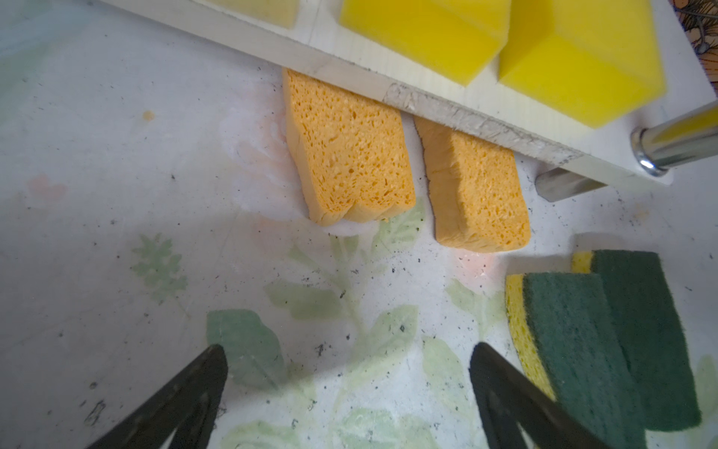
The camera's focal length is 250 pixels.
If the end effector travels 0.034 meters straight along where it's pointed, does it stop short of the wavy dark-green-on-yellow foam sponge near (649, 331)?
Yes.
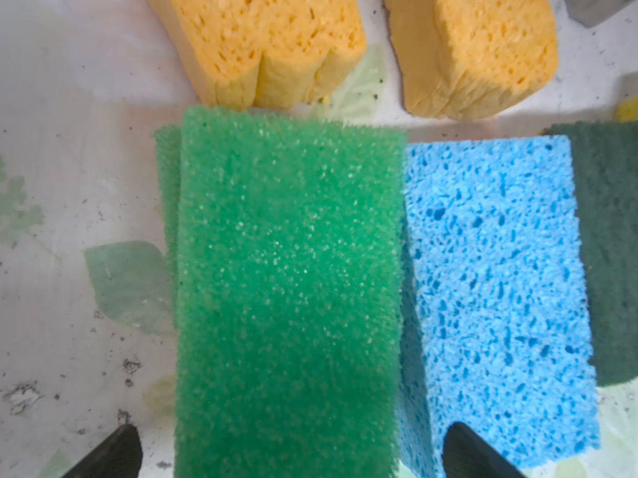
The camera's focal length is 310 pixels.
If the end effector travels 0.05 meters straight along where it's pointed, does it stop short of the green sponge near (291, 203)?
No.
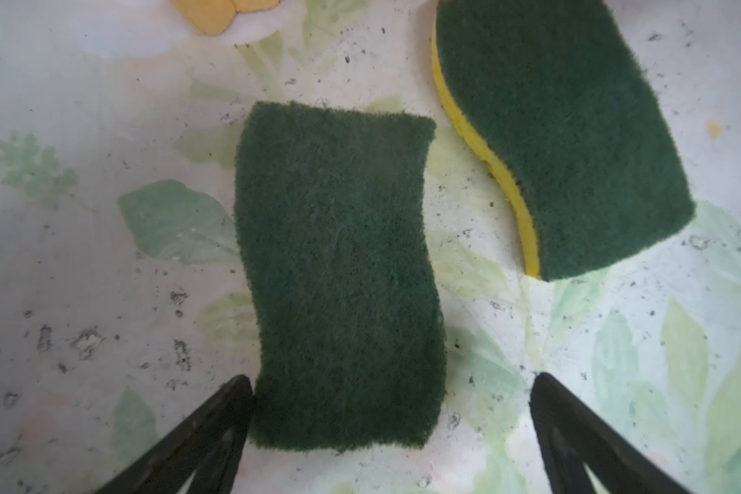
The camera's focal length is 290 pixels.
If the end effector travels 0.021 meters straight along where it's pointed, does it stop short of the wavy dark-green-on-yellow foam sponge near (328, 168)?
Yes.
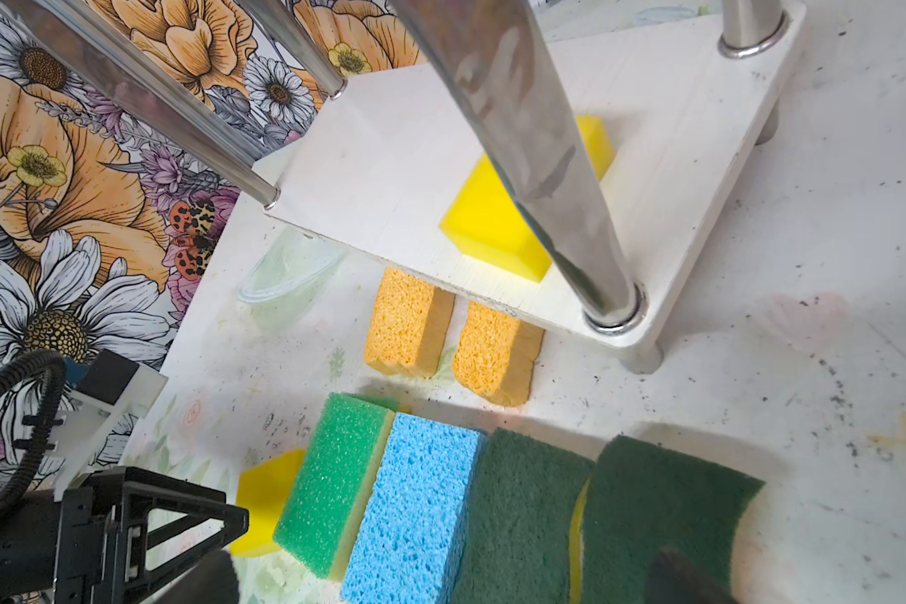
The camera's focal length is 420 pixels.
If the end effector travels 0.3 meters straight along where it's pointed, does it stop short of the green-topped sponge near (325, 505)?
No.
